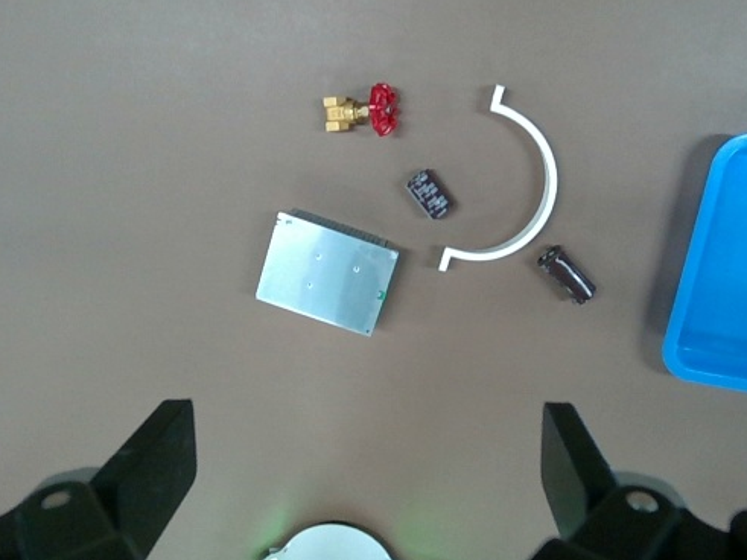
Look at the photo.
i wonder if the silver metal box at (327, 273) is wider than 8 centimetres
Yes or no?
Yes
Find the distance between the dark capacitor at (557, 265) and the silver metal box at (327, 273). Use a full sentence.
distance from the dark capacitor at (557, 265) to the silver metal box at (327, 273) is roughly 23.7 centimetres
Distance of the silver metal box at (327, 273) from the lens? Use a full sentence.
The range from the camera to the silver metal box at (327, 273) is 61.2 centimetres.
